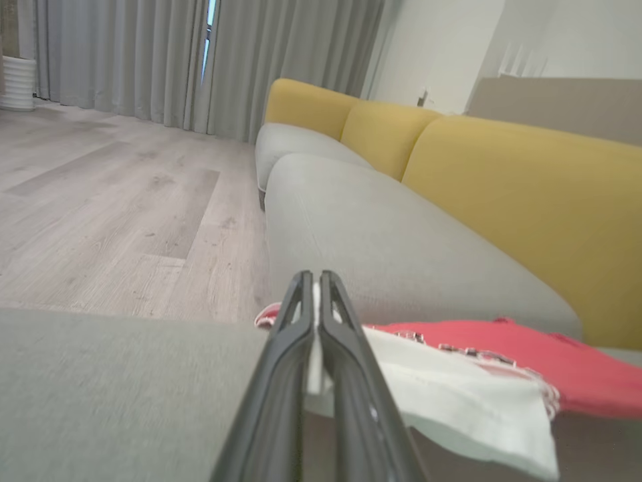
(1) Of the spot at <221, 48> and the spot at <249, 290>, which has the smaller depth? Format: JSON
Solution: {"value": "spot at <249, 290>"}
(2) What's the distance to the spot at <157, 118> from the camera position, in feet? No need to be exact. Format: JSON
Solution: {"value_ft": 10}
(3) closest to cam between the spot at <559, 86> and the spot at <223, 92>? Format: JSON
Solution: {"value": "spot at <559, 86>"}
